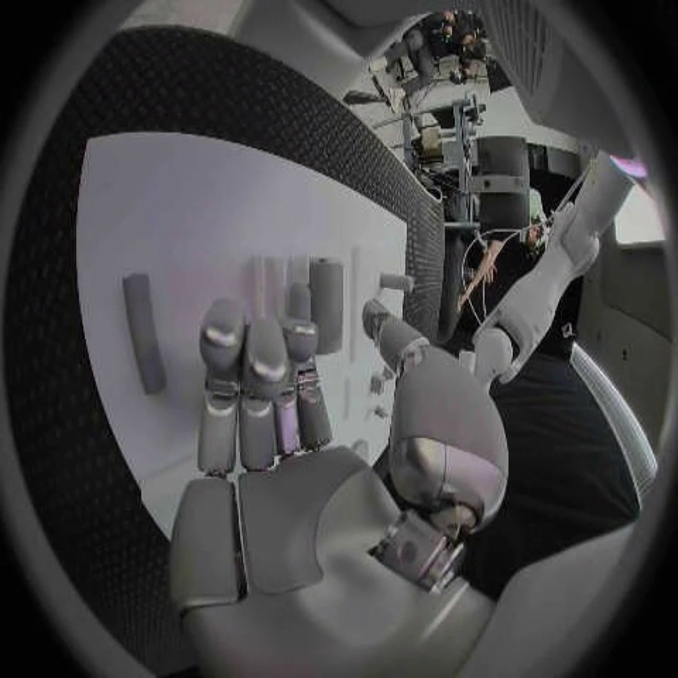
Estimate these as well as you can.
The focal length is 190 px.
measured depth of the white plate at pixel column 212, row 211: 9.6 centimeters
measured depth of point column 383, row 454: 40.6 centimeters
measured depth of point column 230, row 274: 11.4 centimeters
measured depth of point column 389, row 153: 23.9 centimeters
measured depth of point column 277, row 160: 12.1 centimeters
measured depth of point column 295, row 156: 13.2 centimeters
